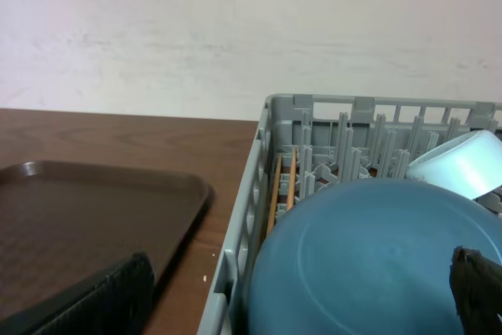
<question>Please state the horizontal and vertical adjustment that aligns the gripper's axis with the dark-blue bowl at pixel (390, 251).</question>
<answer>5.4 cm to the right, then 4.4 cm down</answer>
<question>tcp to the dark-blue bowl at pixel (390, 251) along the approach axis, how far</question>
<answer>6.4 cm</answer>
